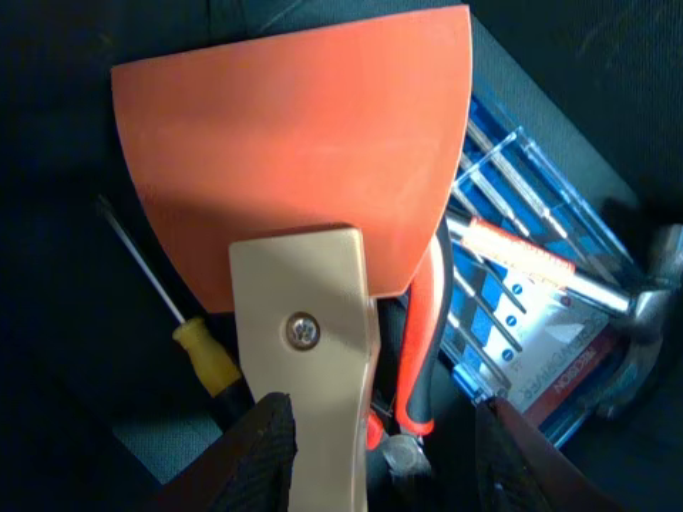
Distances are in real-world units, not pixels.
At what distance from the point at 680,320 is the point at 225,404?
143mm

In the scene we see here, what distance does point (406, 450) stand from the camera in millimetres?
143

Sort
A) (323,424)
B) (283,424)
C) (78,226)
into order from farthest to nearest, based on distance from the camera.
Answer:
1. (78,226)
2. (323,424)
3. (283,424)

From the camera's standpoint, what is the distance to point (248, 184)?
0.400 feet

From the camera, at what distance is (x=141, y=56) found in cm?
13.7

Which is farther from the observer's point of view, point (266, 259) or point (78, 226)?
point (78, 226)

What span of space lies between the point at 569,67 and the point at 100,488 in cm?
19.3

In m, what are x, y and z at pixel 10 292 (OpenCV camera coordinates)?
(-0.102, 0.011, 0.154)

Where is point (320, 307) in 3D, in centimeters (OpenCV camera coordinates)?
(-0.5, 1.3, 11.3)

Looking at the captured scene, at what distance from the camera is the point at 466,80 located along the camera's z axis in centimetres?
11.0

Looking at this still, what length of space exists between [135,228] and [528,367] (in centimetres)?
13.9

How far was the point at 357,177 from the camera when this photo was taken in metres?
0.115

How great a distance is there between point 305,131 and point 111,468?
0.111 metres

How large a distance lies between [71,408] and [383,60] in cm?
13.5

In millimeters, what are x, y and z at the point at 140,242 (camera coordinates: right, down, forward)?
(-65, -4, 157)

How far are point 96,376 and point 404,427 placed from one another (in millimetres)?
97

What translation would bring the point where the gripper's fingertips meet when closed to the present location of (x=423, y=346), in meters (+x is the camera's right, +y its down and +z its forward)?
(0.014, -0.009, 0.030)

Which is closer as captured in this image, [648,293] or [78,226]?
[648,293]

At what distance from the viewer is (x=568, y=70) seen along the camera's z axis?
154 mm

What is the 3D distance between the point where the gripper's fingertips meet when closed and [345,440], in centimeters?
2.2

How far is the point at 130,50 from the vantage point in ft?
0.436

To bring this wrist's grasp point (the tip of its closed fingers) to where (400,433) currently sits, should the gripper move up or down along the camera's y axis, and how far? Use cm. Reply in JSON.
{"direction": "down", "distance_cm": 2.1}

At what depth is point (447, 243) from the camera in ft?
0.397

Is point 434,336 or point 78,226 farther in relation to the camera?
point 78,226

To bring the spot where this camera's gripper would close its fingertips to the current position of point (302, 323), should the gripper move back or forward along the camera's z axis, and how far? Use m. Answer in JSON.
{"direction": "forward", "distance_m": 0.020}

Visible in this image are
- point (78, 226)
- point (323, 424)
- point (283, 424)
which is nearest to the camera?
point (283, 424)

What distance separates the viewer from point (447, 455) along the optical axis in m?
0.153
